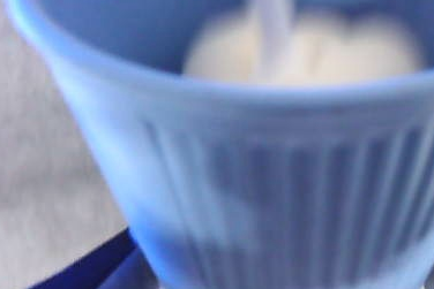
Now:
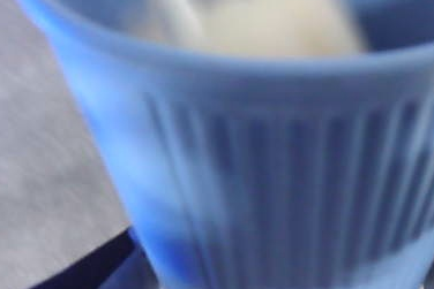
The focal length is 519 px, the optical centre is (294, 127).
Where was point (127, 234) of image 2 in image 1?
on the gripper
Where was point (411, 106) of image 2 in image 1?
moved
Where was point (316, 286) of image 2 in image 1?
moved
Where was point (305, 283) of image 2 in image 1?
moved
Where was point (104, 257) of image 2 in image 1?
on the gripper
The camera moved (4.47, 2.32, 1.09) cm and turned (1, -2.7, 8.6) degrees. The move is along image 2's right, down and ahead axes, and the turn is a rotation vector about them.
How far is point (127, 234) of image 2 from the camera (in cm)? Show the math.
Same point in image 1: it moves with the camera, so can't triangulate
Estimated depth ≈ 11.3 cm
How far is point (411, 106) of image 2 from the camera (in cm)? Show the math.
Same point in image 1: it moved, so can't triangulate
Estimated depth ≈ 6.4 cm
